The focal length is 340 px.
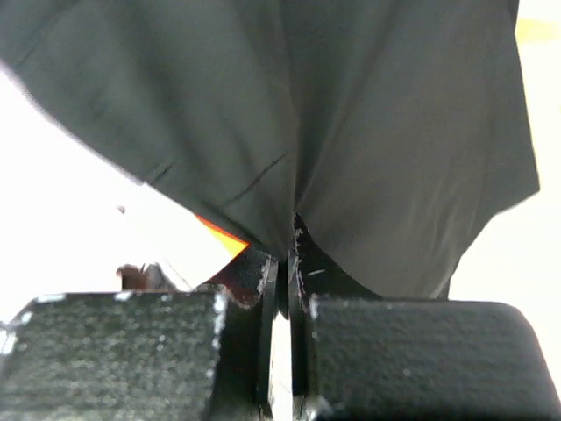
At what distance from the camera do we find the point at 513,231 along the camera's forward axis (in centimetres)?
40.3

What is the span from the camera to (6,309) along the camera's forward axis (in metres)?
0.322

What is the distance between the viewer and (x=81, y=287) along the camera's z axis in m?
0.413

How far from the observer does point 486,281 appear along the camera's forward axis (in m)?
0.390

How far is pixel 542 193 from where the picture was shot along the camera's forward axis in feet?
1.330
